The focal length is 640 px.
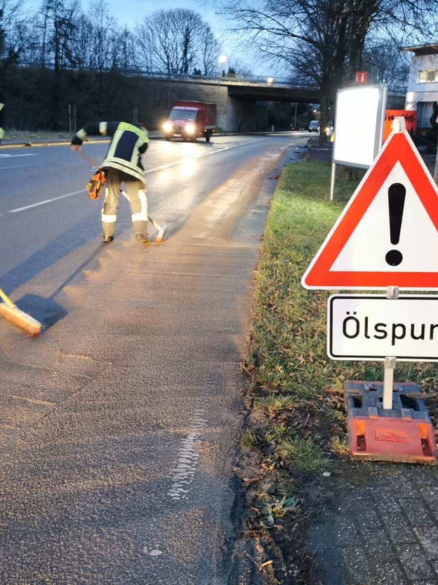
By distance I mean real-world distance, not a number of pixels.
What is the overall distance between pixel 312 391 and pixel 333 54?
25.3m

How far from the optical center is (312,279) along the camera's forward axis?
321cm

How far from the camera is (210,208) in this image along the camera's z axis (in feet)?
40.8

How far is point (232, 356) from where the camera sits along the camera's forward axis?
4.81 m

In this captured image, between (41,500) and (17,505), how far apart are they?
10 centimetres

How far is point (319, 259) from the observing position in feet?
10.5

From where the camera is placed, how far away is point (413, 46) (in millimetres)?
16365

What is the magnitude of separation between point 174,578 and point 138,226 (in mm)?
6690

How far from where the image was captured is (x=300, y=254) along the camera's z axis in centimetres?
767

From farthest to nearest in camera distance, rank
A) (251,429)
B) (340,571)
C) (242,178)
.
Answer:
1. (242,178)
2. (251,429)
3. (340,571)

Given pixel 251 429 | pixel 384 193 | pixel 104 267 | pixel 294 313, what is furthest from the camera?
pixel 104 267

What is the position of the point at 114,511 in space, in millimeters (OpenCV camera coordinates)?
(-464, 967, 2904)

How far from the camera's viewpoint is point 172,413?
3873mm

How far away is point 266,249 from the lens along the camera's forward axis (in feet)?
26.9

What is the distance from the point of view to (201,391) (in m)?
4.19

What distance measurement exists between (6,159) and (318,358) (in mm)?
18970

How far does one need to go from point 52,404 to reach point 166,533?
4.82 feet

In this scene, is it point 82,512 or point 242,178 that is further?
point 242,178

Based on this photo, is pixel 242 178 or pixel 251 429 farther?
pixel 242 178

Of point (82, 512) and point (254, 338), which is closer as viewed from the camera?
point (82, 512)

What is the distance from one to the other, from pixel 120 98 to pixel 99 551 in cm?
5792

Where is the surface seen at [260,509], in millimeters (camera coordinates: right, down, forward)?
(187, 978, 2956)

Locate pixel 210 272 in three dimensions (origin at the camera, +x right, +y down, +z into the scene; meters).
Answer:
(-0.10, -0.23, 7.36)
